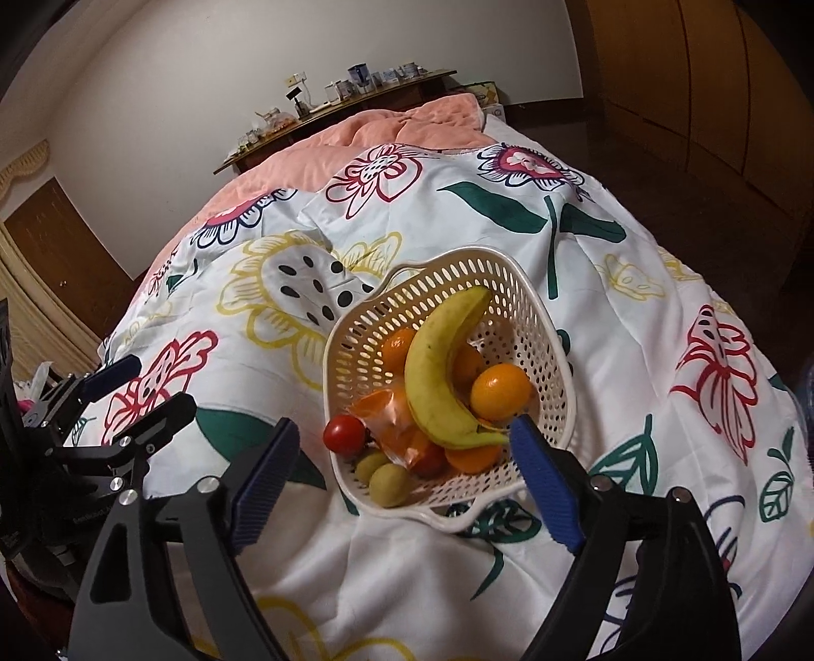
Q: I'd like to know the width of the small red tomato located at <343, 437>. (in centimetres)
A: approximately 2.9 cm
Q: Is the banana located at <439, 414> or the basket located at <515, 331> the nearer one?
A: the banana
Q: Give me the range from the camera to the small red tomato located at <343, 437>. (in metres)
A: approximately 0.197 m
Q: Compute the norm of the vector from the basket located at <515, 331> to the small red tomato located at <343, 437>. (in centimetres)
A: approximately 14.8 cm
